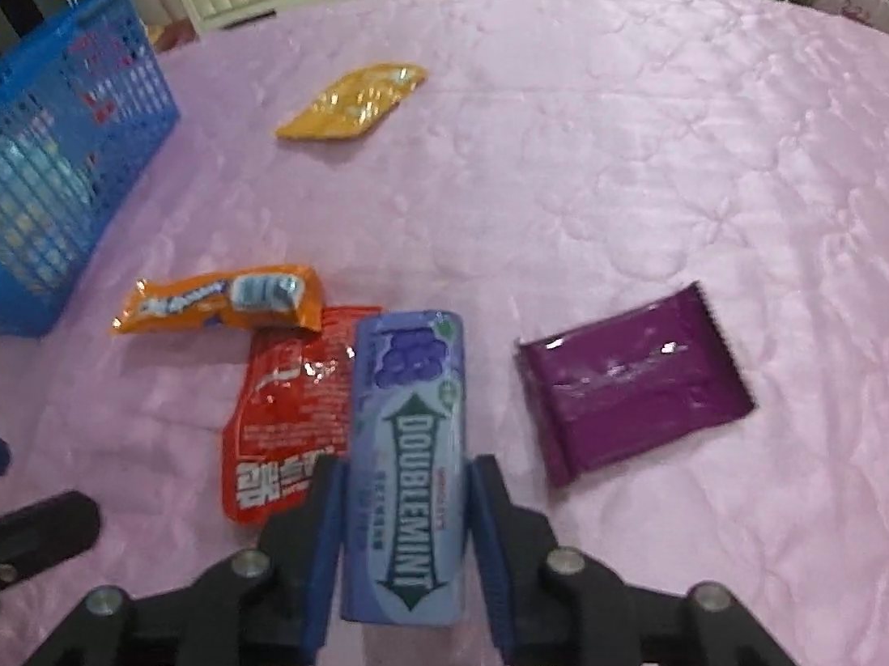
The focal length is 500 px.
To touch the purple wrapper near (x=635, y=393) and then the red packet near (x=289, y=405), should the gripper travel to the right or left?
left
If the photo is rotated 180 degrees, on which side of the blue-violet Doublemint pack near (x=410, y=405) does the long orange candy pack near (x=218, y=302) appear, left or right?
right
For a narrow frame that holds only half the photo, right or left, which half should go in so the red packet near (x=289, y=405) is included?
left
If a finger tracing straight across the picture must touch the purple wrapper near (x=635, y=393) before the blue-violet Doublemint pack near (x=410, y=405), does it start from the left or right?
right
